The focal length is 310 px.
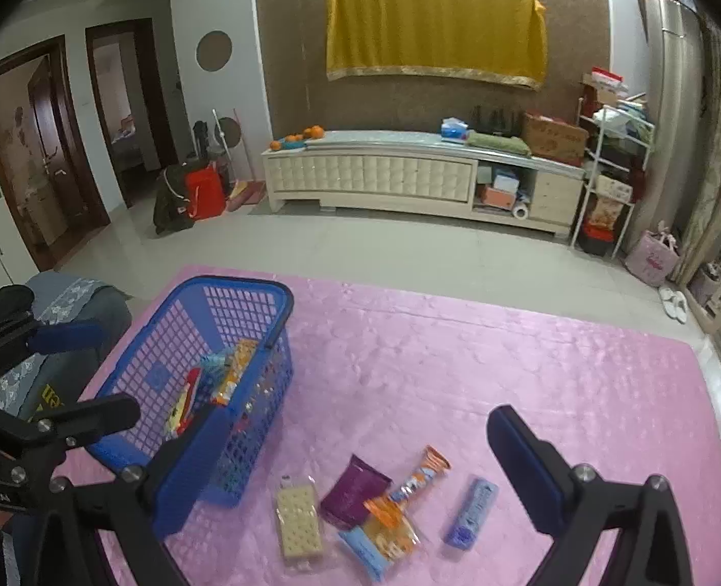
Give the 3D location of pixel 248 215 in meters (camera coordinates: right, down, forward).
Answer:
(-0.659, -0.467, 1.739)

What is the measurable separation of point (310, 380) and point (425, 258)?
1011 millimetres

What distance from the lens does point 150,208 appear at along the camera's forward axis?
2113 millimetres

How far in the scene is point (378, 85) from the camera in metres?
1.44

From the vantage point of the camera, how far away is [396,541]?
218 millimetres

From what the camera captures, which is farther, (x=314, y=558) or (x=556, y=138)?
(x=556, y=138)

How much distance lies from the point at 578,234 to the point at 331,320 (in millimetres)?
1514

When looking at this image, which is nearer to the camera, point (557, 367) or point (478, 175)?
point (557, 367)

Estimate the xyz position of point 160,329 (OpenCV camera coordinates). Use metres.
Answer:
(-0.245, 0.041, 0.327)

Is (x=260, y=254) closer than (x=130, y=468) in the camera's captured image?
No

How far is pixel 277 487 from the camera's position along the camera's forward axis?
0.931ft

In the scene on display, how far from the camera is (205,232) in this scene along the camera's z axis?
1642mm

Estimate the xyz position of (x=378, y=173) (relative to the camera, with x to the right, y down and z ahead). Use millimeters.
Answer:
(87, -590, 1461)

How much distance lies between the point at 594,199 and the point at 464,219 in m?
0.72

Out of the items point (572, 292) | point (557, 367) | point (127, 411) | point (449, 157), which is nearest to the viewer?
point (127, 411)

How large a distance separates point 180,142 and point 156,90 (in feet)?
2.29

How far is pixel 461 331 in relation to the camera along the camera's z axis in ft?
1.46

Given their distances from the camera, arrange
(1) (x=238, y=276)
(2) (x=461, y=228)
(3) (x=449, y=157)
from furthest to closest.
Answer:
(2) (x=461, y=228)
(3) (x=449, y=157)
(1) (x=238, y=276)

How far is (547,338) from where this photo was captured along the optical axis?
42.1 centimetres

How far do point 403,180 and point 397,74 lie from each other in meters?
0.63

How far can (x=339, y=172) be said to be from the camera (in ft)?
4.91

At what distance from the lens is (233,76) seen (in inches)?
58.32

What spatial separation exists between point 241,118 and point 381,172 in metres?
1.02
